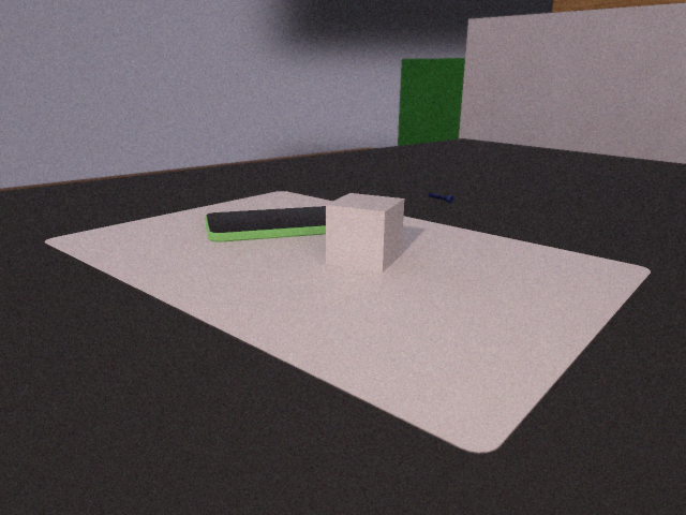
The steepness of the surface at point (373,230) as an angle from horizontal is 90°.
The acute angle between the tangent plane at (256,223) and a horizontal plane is 0°.
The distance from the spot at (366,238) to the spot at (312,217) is 13cm.
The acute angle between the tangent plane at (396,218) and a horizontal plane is 90°.
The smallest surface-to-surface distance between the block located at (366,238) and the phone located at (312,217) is 4cm.
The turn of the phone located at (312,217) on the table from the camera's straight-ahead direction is 73°.
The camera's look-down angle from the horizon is 19°.
